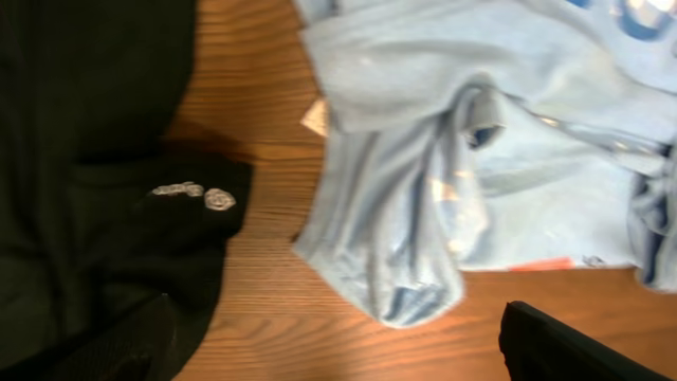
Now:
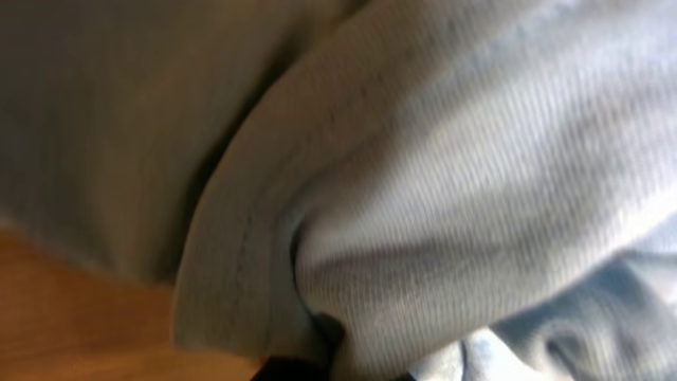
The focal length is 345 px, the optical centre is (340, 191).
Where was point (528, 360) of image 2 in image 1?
[456, 192]
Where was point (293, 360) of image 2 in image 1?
on the gripper
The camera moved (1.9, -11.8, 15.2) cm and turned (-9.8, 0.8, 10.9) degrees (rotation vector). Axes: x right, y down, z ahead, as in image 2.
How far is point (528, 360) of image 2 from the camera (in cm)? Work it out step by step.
In image 1: (456, 192)
Lens distortion: small
Without the rotation = (456, 192) rotated by (9.8, -0.8, -10.9) degrees = (445, 111)
Disparity in y = 111 - 360 = -249 px
Pixels from centre = 111 - 191 = -80 px
Depth = (focal length × move down - pixels from centre × move ahead) / disparity = (345 × (-11.8) - (-80) × 15.2) / (-249) = (-4071 - (-1216)) / (-249) = -2855 / (-249) = 11.5 cm
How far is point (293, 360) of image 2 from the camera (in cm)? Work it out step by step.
In image 1: it moves with the camera, so can't triangulate
Depth by eye ≈ 6.0 cm
